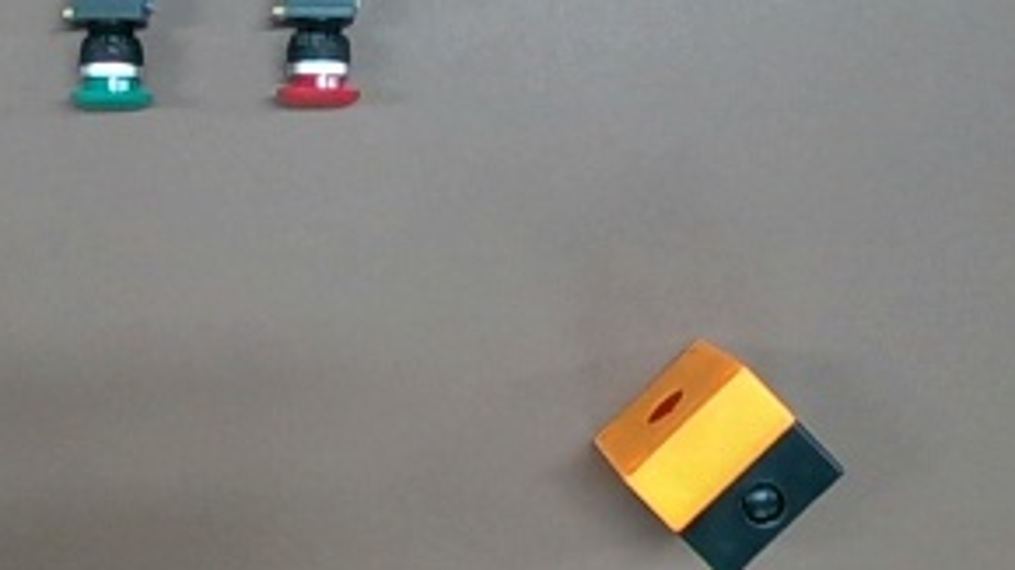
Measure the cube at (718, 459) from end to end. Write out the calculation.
Physical span ≈ 9.0 cm
Opposite edges: (648, 385), (783, 527)
Span in pixels = √((783 − 648)² + (527 − 385)²) = 196 px
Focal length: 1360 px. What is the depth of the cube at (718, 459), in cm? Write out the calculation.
Depth = focal length × physical span ÷ span in pixels = 1360 × 9.0 ÷ 196 = 62.4 cm
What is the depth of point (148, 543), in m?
0.661
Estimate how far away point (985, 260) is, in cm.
65.1
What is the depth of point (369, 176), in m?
0.650
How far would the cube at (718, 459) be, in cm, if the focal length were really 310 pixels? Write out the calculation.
Depth = focal length × physical span ÷ span in pixels = 310 × 9.0 ÷ 196 = 14.2 cm
